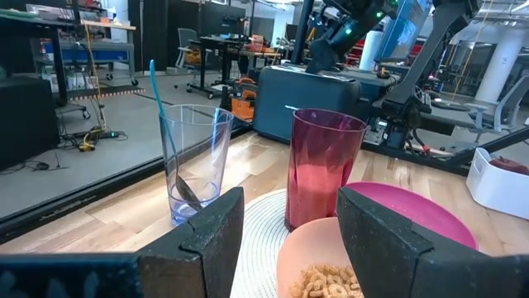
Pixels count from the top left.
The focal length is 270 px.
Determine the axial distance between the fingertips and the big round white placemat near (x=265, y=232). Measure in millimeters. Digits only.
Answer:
203
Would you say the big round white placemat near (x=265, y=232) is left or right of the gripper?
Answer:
left
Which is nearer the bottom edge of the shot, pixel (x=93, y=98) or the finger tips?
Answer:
the finger tips
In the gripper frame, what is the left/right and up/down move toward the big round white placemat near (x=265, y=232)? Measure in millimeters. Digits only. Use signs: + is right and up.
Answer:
(-13, -168)
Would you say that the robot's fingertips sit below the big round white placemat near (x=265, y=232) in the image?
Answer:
no
